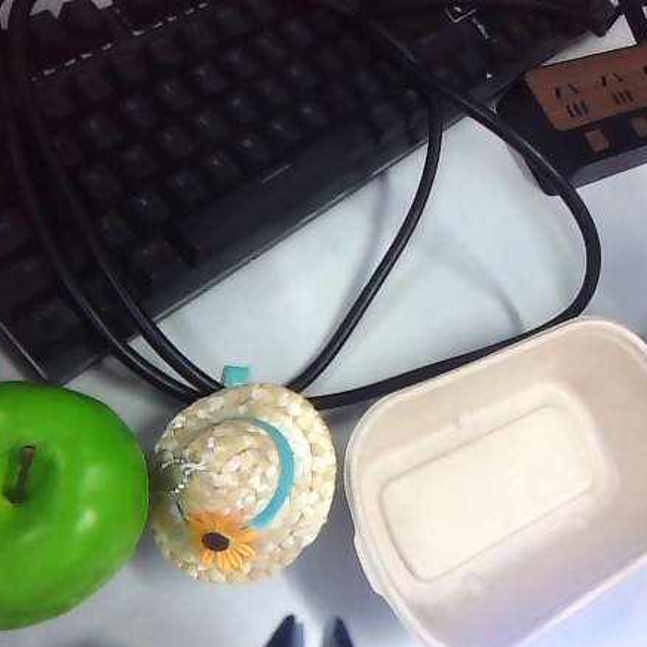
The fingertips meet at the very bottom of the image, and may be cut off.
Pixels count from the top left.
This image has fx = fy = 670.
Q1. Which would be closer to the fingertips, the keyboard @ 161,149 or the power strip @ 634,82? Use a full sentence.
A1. Of the keyboard @ 161,149 and the power strip @ 634,82, the fingers are closer to the keyboard.

